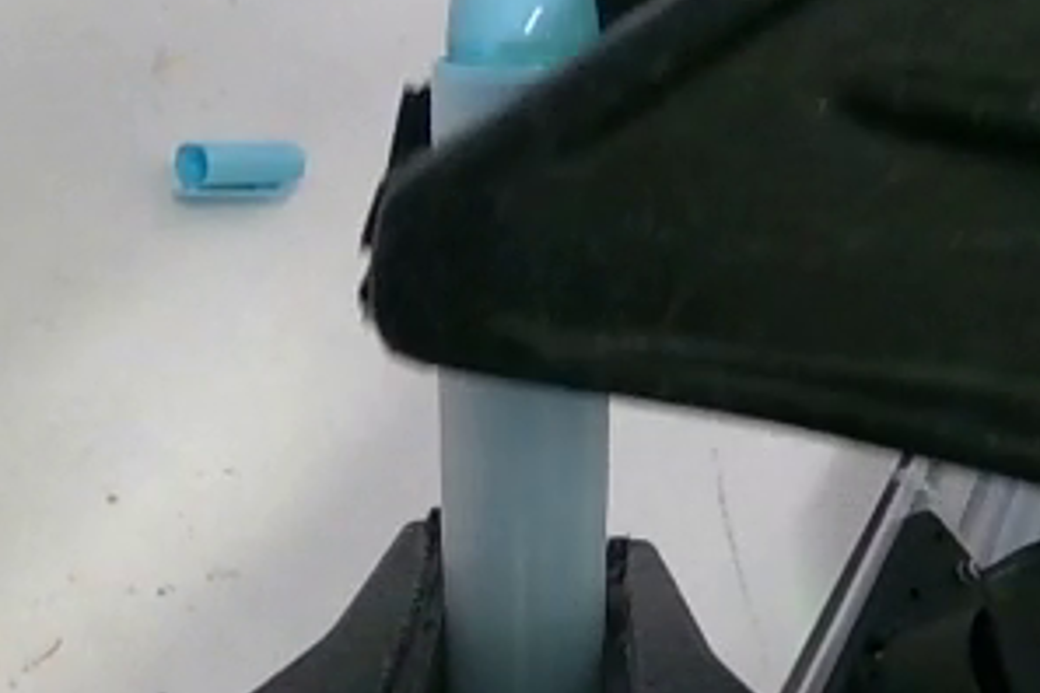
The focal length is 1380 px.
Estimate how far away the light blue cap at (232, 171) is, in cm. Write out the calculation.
Physical span ≈ 4.4 cm
Edges: (173, 171), (302, 171)
Span in pixels = 302 - 173 = 129 px
Distance from the camera = focal length × physical span / span in pixels = 1380 × 4.4 / 129 = 47.1 cm
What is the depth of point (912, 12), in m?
0.09
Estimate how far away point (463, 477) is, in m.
0.11
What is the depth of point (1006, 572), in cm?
51.2
